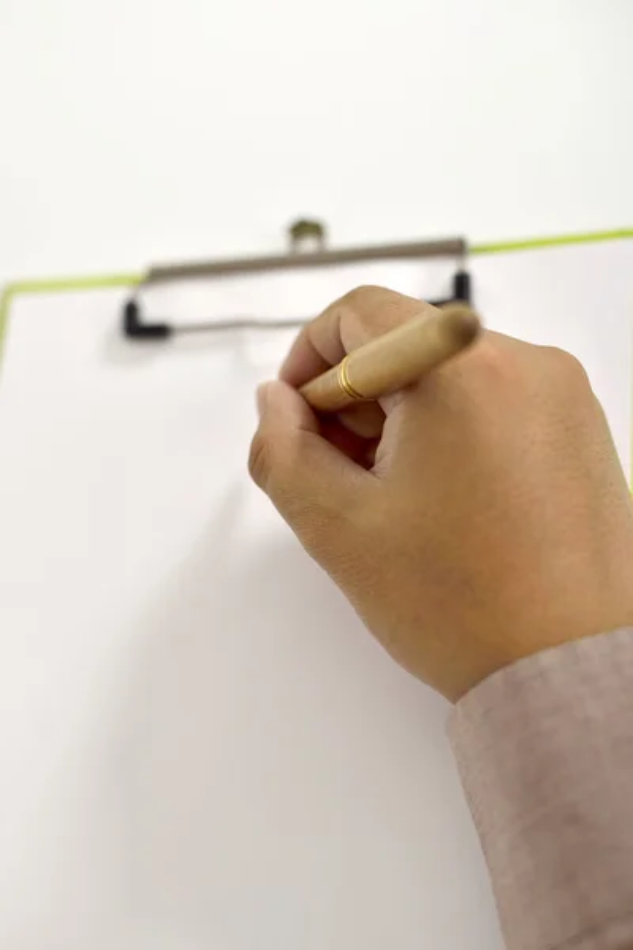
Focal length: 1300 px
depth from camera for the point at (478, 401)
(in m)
0.445m.
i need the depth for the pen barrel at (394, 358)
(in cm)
41.2cm.
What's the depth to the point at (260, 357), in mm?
584mm.
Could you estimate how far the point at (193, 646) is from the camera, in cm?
52.4cm.
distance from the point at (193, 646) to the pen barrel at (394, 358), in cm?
17.1cm.
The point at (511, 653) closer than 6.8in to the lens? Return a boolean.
False
